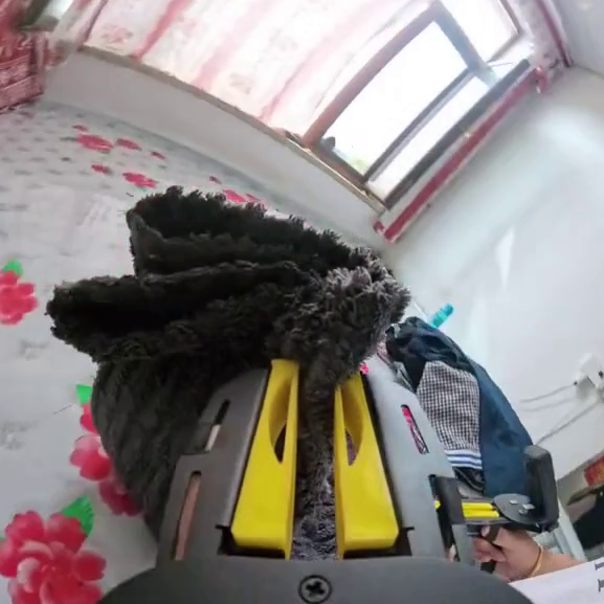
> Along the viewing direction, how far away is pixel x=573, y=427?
In camera coordinates, pixel x=573, y=427 has a depth of 1.126 meters.
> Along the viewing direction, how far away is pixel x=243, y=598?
In camera coordinates, pixel x=243, y=598 has a depth of 0.035 meters.
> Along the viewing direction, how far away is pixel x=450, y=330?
In camera coordinates, pixel x=450, y=330 has a depth of 1.946 meters.
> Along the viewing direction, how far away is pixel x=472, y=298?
In camera coordinates, pixel x=472, y=298 has a depth of 1.872 meters.
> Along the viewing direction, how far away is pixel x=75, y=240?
In camera coordinates, pixel x=75, y=240 has a depth of 0.584 meters.
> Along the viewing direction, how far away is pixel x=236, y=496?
In camera coordinates, pixel x=236, y=496 has a depth of 0.062 meters.
